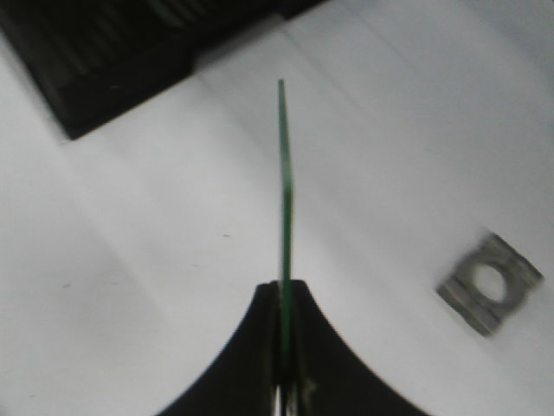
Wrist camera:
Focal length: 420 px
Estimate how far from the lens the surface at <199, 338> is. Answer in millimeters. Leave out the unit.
232

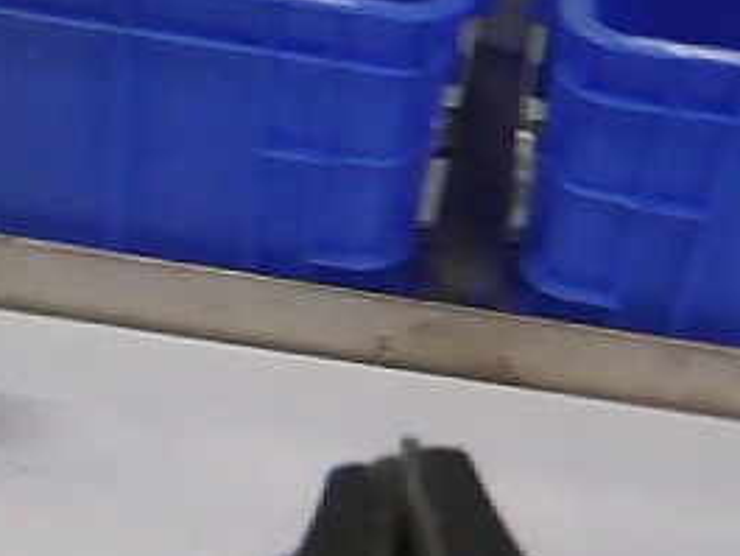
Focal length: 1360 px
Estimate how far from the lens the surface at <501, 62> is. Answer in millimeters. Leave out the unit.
798

